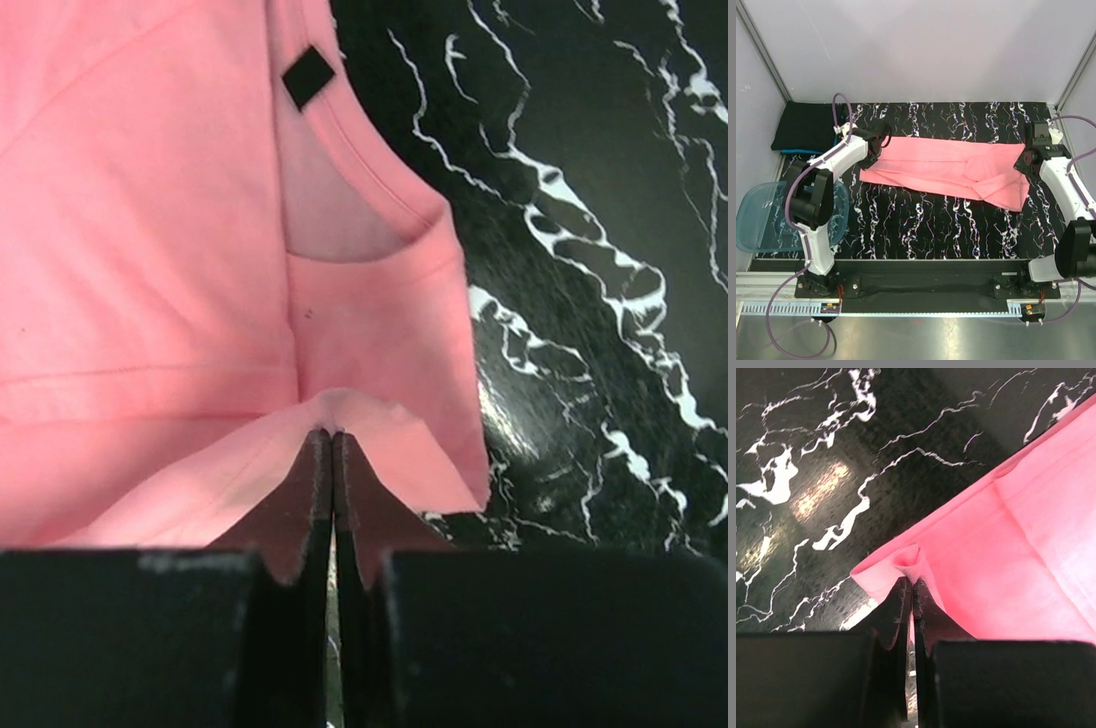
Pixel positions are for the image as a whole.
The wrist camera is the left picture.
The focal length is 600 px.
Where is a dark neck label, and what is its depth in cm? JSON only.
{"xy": [310, 79], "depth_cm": 24.8}
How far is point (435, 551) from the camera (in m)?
0.04
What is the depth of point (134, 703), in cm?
2.9
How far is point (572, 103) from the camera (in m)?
0.25
